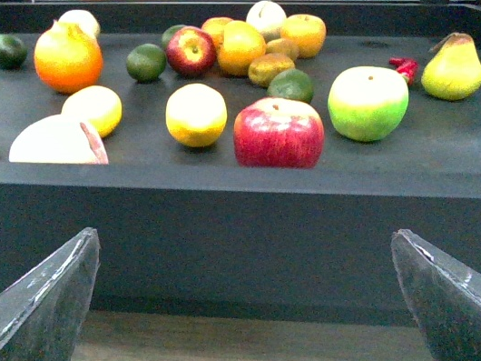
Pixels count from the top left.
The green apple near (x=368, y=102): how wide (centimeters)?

8.5 centimeters

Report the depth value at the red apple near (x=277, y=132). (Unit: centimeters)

30.3 centimeters

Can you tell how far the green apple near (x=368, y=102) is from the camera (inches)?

15.0 inches

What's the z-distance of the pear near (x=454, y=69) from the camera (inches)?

19.6 inches

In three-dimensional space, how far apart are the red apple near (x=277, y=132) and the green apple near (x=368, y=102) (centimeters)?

14.0 centimeters

